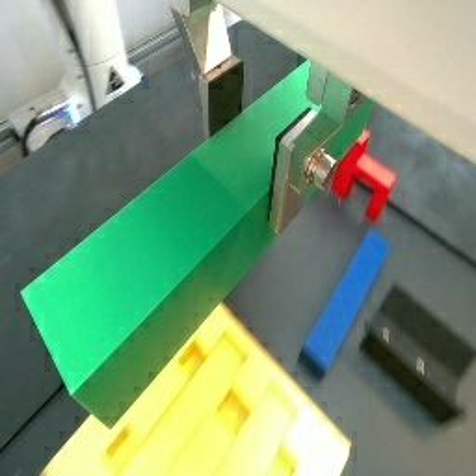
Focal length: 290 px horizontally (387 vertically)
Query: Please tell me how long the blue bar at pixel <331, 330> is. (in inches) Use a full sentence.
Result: Based on the photo, the length of the blue bar at pixel <331, 330> is estimated at 7.8 inches.
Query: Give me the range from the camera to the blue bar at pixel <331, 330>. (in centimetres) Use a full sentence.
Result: From where the picture was taken, the blue bar at pixel <331, 330> is about 38.6 centimetres away.
